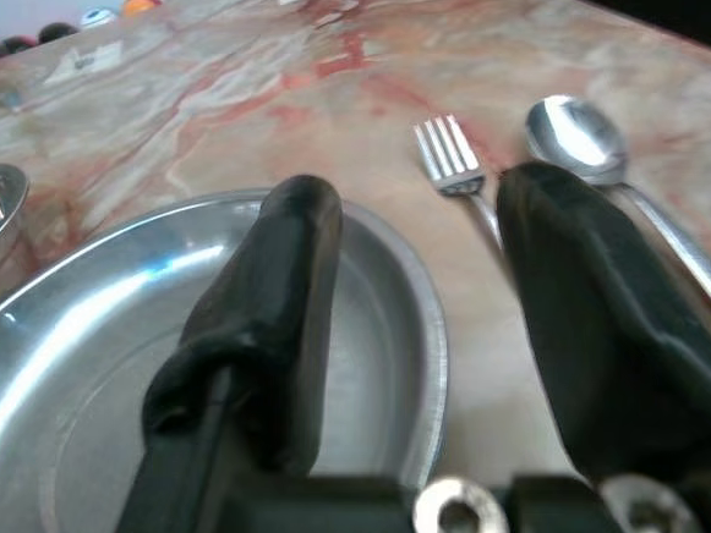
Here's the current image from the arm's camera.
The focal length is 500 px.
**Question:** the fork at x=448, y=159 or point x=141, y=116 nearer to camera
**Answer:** I'd say the fork at x=448, y=159.

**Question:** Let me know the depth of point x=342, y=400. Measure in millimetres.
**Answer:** Estimated at 157 mm.

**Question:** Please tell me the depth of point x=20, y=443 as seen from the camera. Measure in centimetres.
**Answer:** Roughly 18.1 cm.

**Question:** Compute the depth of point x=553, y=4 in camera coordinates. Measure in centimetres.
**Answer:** The camera is 37.1 cm from point x=553, y=4.

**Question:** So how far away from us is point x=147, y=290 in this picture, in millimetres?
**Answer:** The depth is 221 mm.

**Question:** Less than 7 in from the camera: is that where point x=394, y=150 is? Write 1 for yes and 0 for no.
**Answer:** 0

